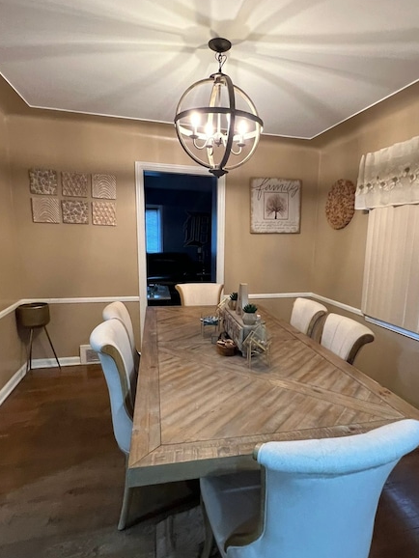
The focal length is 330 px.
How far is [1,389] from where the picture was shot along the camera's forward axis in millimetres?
2856

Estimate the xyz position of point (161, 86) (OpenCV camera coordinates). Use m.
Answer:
(-0.33, -1.40, 2.54)

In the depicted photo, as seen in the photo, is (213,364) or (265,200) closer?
(213,364)

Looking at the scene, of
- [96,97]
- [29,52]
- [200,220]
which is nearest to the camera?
[29,52]

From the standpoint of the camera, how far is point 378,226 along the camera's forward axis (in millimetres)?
2813

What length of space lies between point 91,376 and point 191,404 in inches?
95.4

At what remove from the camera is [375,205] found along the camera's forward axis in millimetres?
2839

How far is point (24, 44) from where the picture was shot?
2104 millimetres

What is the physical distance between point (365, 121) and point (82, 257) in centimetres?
304

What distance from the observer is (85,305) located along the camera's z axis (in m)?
3.63

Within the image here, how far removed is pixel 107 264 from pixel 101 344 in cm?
237

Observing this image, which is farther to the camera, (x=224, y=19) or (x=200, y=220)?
(x=200, y=220)

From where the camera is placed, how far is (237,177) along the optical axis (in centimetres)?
378

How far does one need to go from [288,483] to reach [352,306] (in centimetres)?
288

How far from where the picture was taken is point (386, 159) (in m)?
2.66

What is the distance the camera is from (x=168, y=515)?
1642 millimetres

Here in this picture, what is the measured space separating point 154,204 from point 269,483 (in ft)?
21.2

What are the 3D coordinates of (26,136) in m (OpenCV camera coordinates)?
(-1.68, -1.31, 3.35)

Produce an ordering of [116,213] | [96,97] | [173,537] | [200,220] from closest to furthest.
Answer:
[173,537] < [96,97] < [116,213] < [200,220]

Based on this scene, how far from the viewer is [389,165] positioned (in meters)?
2.63

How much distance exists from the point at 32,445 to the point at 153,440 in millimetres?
1713

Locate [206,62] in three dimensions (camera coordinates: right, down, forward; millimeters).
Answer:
(-4, -1356, 2169)

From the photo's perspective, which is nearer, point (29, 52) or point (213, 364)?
point (213, 364)
